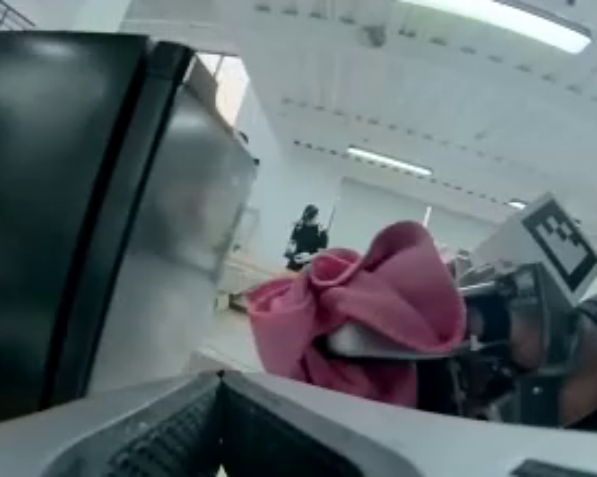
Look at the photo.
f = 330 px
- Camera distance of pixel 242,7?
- Roughly 2.333 m
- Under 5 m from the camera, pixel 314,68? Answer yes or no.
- Yes
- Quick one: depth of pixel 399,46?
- Roughly 2.473 m
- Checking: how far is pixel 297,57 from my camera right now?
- Roughly 3.152 m
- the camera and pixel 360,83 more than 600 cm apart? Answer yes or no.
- No
